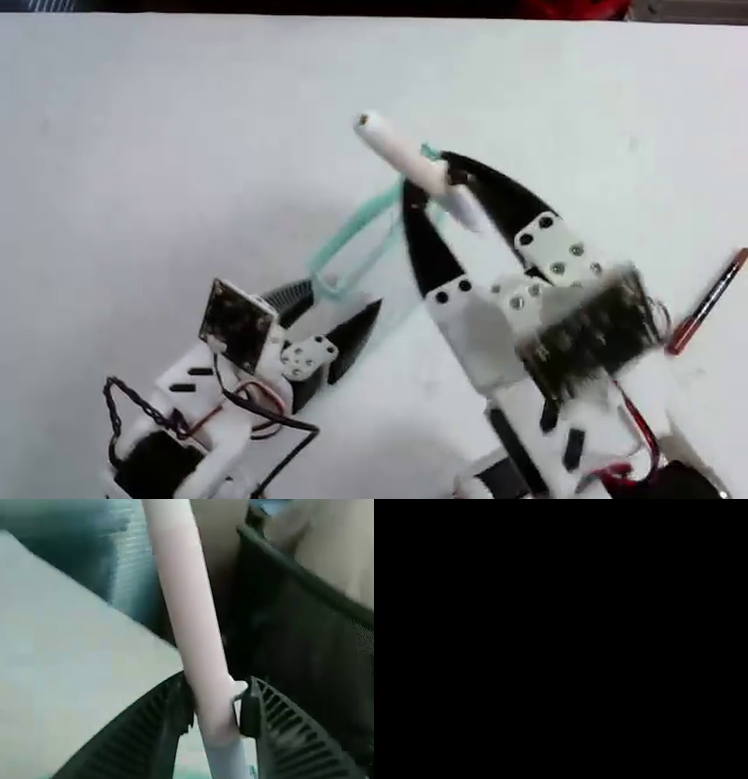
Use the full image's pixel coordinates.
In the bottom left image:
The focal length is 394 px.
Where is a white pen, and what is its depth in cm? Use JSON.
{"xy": [181, 572], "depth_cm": 12.1}
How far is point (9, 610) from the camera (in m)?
0.58
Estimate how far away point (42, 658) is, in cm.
52.4
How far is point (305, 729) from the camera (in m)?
0.11
